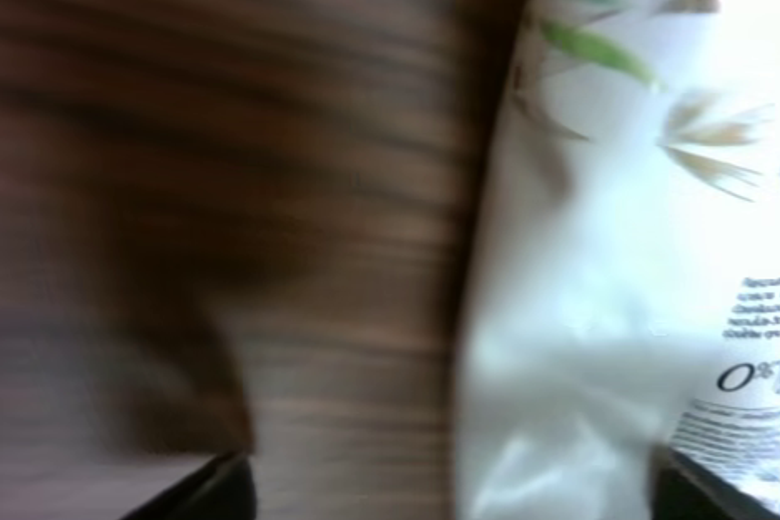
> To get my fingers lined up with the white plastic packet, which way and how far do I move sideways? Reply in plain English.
Roughly 40 mm right for the white plastic packet.
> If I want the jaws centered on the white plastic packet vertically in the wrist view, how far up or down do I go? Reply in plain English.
It's 21 mm up.
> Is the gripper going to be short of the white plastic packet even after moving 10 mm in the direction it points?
Yes
